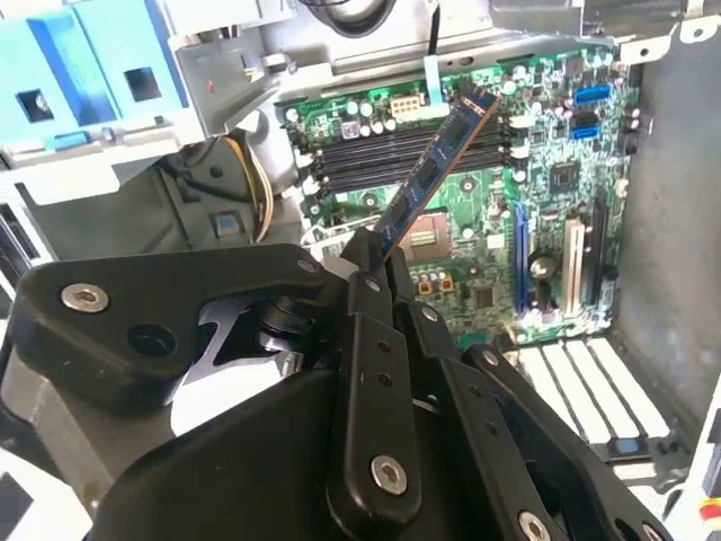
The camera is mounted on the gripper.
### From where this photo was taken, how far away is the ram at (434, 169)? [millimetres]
142 mm

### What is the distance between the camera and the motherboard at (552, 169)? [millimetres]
328 mm

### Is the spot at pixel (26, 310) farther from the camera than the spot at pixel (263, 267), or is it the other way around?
the spot at pixel (263, 267)

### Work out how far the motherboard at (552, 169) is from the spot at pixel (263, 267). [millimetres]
289 mm

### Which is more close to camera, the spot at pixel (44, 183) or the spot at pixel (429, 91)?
the spot at pixel (44, 183)

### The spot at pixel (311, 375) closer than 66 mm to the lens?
no

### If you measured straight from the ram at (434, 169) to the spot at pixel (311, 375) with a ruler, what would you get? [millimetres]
84 mm

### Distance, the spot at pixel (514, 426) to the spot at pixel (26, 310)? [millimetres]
95 mm

